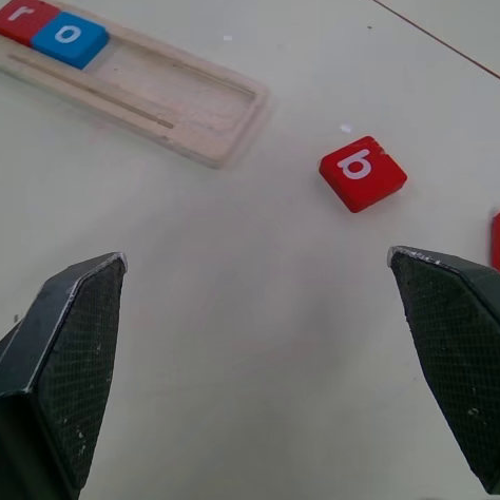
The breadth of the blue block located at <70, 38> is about 0.035 m.
